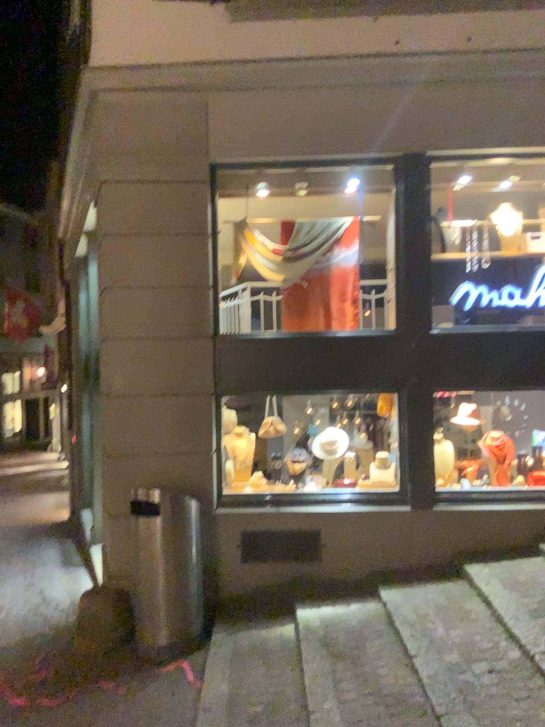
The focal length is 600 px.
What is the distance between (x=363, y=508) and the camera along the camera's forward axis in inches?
190

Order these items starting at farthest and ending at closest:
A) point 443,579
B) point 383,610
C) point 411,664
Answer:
1. point 443,579
2. point 383,610
3. point 411,664

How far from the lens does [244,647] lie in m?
4.12

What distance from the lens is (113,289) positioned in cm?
481

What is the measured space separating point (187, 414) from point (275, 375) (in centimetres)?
78

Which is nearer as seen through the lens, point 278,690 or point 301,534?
point 278,690

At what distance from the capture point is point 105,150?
478 centimetres

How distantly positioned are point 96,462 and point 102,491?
231mm

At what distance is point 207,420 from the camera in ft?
15.9

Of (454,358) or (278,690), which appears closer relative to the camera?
(278,690)

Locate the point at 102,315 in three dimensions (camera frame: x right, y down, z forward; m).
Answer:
(-1.35, -0.32, 4.81)

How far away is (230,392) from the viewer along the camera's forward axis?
4973 millimetres

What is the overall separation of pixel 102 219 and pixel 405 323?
2.58m

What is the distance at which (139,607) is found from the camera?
14.3 feet

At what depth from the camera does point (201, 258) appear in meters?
4.84

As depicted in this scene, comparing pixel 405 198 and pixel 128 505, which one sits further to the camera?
pixel 405 198

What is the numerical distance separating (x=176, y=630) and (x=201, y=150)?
12.0ft

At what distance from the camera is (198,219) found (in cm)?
483

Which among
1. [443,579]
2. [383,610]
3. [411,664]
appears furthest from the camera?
[443,579]

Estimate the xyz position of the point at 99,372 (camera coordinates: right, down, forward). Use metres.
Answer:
(-1.38, 0.13, 4.84)

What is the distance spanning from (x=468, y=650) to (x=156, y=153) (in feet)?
13.5

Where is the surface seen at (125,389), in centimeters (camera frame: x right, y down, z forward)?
(-117, 27, 481)

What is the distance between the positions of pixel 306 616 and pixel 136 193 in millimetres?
3463
